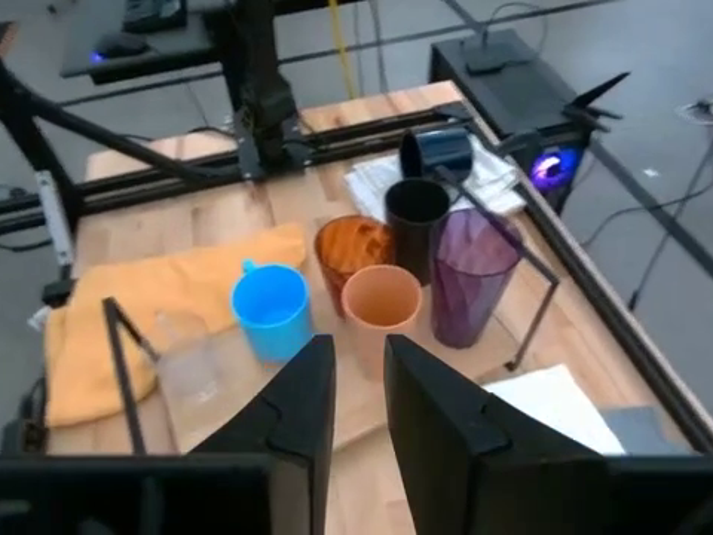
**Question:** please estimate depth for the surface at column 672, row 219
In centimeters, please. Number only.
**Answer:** 193.4

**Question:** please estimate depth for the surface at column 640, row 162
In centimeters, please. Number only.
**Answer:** 215.9

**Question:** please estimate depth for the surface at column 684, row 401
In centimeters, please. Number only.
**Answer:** 57.5

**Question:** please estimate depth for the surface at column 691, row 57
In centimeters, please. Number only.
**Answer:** 268.1

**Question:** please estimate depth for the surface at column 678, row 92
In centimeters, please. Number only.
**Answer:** 247.8

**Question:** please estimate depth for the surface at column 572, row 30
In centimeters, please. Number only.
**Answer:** 293.9

